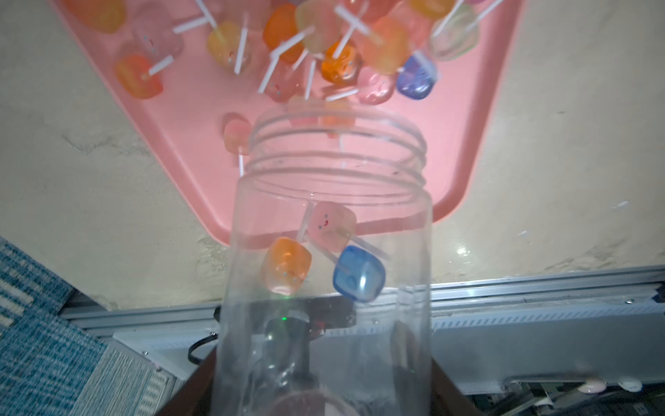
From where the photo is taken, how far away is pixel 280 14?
116 millimetres

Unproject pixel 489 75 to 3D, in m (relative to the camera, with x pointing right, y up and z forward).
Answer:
(0.099, 0.069, 0.137)

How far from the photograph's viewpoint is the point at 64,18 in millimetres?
113

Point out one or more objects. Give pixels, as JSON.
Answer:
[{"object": "jar", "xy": [324, 288]}]

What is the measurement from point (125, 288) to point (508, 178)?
0.432 m

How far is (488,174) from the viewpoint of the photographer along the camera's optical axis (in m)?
0.190

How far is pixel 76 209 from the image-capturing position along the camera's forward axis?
0.210 metres

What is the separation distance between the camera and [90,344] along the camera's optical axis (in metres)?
0.369

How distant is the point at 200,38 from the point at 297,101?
0.057m

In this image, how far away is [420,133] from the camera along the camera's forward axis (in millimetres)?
162

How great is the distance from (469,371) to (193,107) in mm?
666

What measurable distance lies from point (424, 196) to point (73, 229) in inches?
13.03

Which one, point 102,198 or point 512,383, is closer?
point 102,198

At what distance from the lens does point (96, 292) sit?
29.7cm

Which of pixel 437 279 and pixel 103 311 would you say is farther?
pixel 103 311

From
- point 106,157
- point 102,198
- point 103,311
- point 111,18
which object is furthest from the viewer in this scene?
point 103,311

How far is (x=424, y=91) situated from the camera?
0.143m

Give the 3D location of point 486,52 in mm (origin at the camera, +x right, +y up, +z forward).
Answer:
(93, 78, 130)
